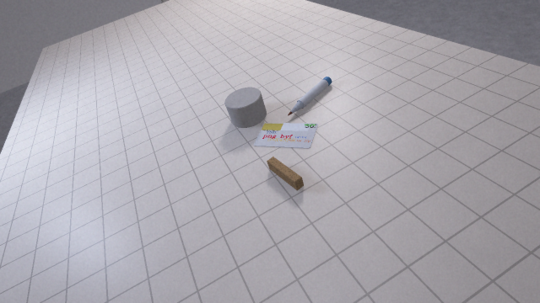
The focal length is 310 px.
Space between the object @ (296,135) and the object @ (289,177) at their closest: 34 millimeters
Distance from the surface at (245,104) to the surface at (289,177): 155 millimeters
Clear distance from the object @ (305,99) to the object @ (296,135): 12 millimeters
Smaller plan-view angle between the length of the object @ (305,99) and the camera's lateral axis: 47°
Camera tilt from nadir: 50°
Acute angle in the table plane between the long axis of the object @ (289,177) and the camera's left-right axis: 53°
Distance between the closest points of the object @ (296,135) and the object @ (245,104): 9 millimeters
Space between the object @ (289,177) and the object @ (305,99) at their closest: 99 millimeters
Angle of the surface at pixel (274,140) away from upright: 90°
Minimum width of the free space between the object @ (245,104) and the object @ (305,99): 41 millimeters
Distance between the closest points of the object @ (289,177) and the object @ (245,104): 102 millimeters
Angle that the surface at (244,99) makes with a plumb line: 90°
